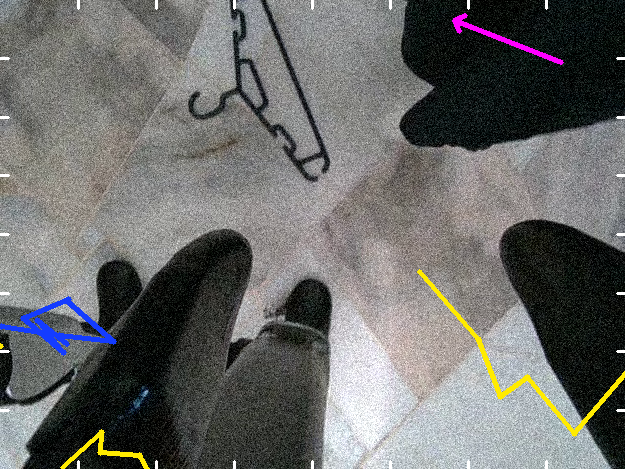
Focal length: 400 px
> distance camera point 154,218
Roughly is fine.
Roughly 63 centimetres from the viewpoint.
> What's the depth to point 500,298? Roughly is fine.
I'd say 61 centimetres.
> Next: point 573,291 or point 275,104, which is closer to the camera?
That's point 573,291.
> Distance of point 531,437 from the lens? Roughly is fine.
Roughly 60 centimetres from the viewpoint.
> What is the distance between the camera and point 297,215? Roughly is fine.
Point 297,215 sits about 62 centimetres away.
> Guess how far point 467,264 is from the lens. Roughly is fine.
Maybe 61 centimetres.
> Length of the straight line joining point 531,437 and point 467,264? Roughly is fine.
Just about 28 centimetres.
